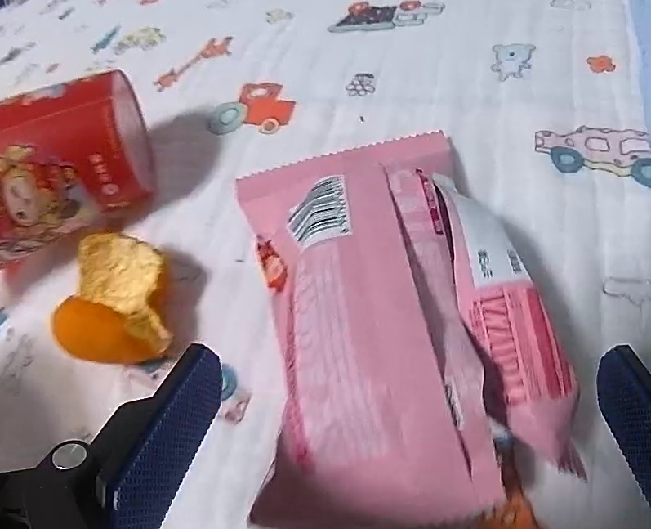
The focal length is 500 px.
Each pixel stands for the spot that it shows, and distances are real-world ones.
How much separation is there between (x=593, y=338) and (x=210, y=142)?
178 millimetres

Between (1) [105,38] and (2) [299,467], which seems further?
(1) [105,38]

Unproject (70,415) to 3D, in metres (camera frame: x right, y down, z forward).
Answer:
(-0.099, 0.059, 0.170)

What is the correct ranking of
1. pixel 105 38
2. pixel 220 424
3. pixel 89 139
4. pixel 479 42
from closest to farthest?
pixel 220 424 < pixel 89 139 < pixel 479 42 < pixel 105 38

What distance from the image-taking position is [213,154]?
0.218m

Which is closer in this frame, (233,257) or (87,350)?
(87,350)

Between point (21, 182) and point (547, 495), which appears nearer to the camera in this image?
point (547, 495)

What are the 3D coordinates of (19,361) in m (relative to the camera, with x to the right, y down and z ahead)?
(-0.138, 0.046, 0.192)

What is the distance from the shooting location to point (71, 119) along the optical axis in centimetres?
17.2

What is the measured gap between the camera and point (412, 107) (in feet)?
0.651

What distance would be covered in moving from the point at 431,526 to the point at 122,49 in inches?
13.16

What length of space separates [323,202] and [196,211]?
0.074m

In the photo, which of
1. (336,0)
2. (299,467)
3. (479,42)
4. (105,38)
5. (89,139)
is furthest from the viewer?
(105,38)

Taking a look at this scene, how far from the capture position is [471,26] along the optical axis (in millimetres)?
218

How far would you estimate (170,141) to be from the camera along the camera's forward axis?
0.767 ft

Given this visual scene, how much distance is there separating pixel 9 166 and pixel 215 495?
0.463 ft

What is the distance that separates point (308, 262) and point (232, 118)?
0.120m

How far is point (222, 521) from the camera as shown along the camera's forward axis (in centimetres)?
13.7

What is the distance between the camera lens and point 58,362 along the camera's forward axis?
185 mm

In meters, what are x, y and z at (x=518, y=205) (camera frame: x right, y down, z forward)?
(0.065, -0.019, 0.160)

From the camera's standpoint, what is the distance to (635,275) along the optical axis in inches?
5.29

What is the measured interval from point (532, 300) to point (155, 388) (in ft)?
0.414

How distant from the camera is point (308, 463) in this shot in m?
0.108
